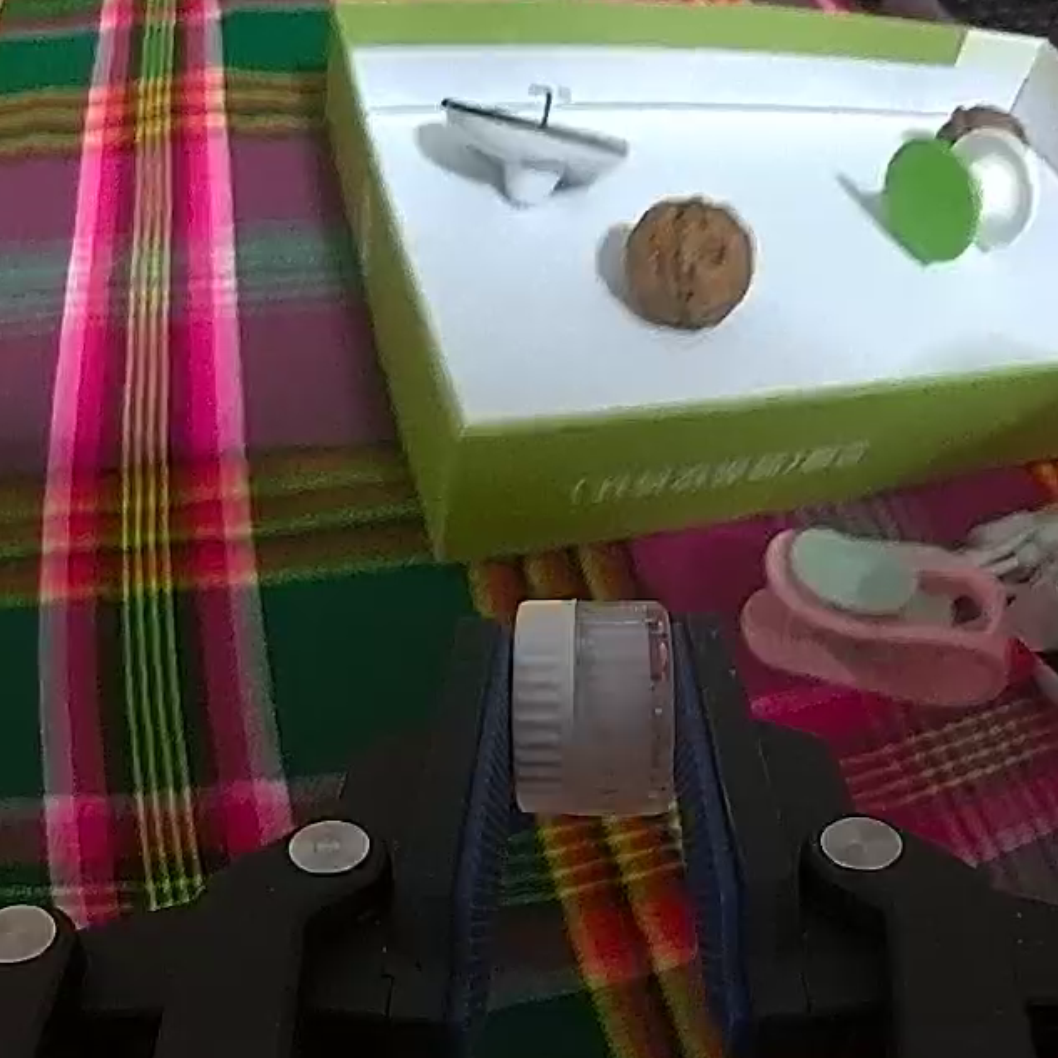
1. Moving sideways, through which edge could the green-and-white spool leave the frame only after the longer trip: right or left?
left
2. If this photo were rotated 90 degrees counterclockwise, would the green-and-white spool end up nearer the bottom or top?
top
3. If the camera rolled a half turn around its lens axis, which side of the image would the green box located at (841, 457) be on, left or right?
left
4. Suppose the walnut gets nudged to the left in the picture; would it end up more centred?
yes
